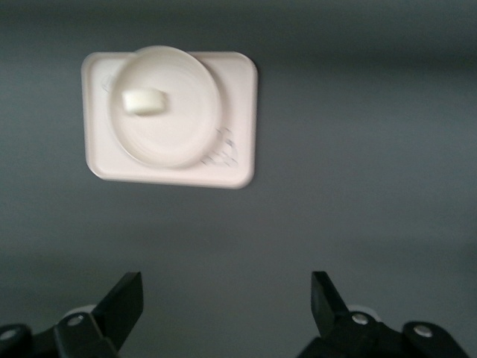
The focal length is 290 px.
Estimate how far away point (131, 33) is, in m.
0.50
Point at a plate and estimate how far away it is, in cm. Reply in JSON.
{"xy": [186, 112], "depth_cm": 50.0}
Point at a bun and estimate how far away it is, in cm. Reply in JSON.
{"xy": [143, 103], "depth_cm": 48.4}
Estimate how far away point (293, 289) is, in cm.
52.6
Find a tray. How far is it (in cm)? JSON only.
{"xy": [242, 127], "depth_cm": 49.0}
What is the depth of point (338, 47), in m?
0.45
